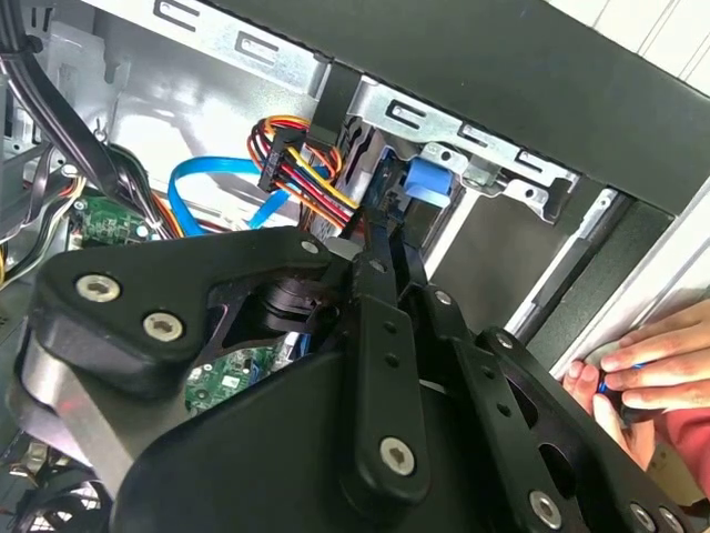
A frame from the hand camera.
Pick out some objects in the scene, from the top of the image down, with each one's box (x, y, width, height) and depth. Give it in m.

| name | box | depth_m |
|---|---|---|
| black cable bundle | [0, 0, 125, 204] | 0.167 |
| silver metal bracket | [83, 0, 246, 98] | 0.118 |
| silver metal bracket | [349, 77, 231, 110] | 0.133 |
| multicolored wire bundle | [247, 115, 111, 114] | 0.161 |
| silver metal bracket | [418, 142, 137, 80] | 0.164 |
| multicolored wire bundle | [106, 143, 78, 97] | 0.231 |
| multicolored wire bundle | [0, 177, 87, 114] | 0.287 |
| silver metal bracket | [505, 189, 114, 146] | 0.167 |
| green circuit board | [74, 195, 78, 53] | 0.303 |
| green circuit board | [185, 346, 96, 68] | 0.386 |

